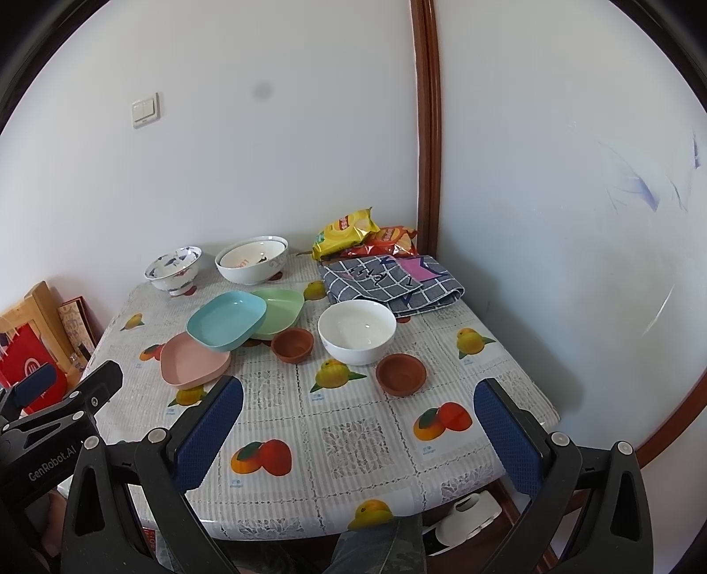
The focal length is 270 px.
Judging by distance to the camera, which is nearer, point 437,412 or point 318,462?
point 318,462

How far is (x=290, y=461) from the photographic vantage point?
291mm

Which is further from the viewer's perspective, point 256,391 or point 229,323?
point 229,323

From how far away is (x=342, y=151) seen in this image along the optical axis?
68.6 centimetres

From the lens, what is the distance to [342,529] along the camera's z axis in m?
0.232

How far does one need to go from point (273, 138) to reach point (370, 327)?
1.850 feet

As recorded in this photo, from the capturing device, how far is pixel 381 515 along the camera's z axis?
240mm

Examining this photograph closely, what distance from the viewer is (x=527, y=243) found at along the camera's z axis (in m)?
0.481

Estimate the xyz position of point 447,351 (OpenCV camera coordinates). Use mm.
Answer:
(152, 87, 447)

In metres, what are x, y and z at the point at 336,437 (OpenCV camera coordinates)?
(-0.031, 0.179, 0.323)

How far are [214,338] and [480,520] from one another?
2.365 ft

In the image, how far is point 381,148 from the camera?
27.87 inches

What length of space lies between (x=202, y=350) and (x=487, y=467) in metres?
0.500

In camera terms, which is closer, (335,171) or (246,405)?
(246,405)

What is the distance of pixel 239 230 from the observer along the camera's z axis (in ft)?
2.375

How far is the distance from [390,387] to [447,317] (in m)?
0.220

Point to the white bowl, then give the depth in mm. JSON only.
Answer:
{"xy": [356, 331], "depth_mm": 460}

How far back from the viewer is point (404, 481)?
0.266 m
